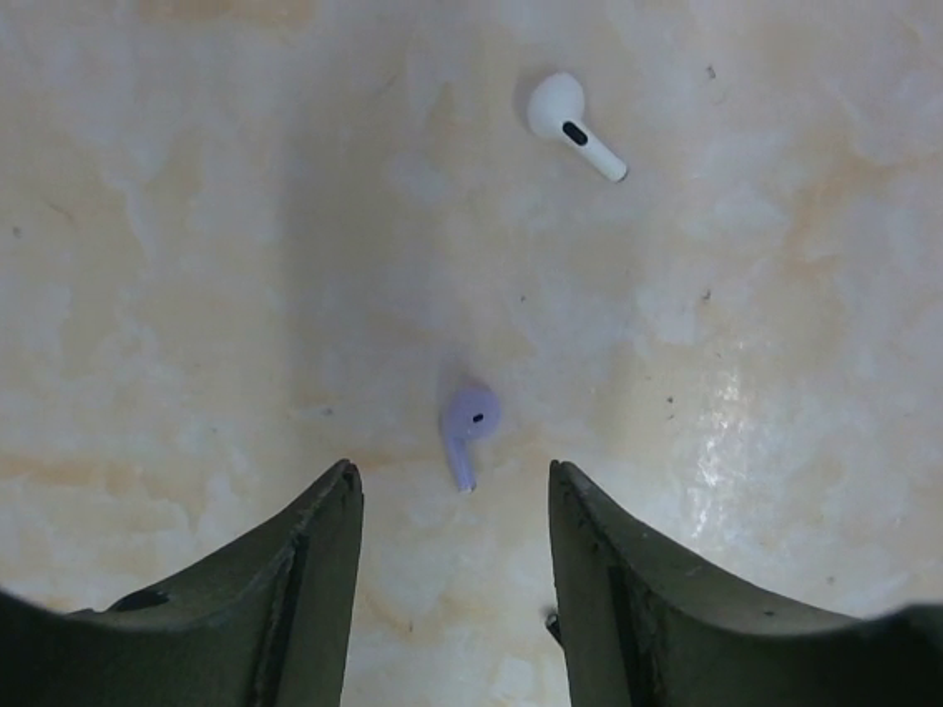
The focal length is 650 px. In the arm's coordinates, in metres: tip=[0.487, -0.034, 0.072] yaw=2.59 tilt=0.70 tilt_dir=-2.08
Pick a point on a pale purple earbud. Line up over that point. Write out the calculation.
Pale purple earbud: pixel (469, 432)
Where the gripper would land: (465, 431)
Offset right in the picture ≈ 0.001 m
Offset up in the picture ≈ 0.000 m
Picture right, in the arm's axes = (cos(yaw), sin(yaw)) = (cos(2.59), sin(2.59)) = (-0.852, 0.524)
Picture up, in the arm's axes = (-sin(yaw), cos(yaw)) = (-0.524, -0.852)
Move = offset right · picture right + offset up · picture up = 0.001 · (-0.852, 0.524) + 0.000 · (-0.524, -0.852) = (-0.001, 0.001) m
New position = tip + move = (0.487, -0.034) + (-0.001, 0.001) = (0.486, -0.033) m
Length of the move = √((-0.001)² + 0.001²) = 0.001 m
Lined up before the move (within 0.02 m)? 0.001 < 0.02, so yes
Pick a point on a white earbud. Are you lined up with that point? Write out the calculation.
White earbud: pixel (571, 126)
Where the gripper would land: (465, 431)
Offset right in the picture ≈ 0.029 m
Offset up in the picture ≈ 0.085 m
Picture right, in the arm's axes = (cos(yaw), sin(yaw)) = (cos(2.59), sin(2.59)) = (-0.852, 0.524)
Picture up, in the arm's axes = (-sin(yaw), cos(yaw)) = (-0.524, -0.852)
Move = offset right · picture right + offset up · picture up = 0.029 · (-0.852, 0.524) + 0.085 · (-0.524, -0.852) = (-0.069, -0.057) m
New position = tip + move = (0.487, -0.034) + (-0.069, -0.057) = (0.418, -0.091) m
Length of the move = √((-0.069)² + (-0.057)²) = 0.089 m
Lined up (within 0.02 m)? 0.089 ≥ 0.02, so no
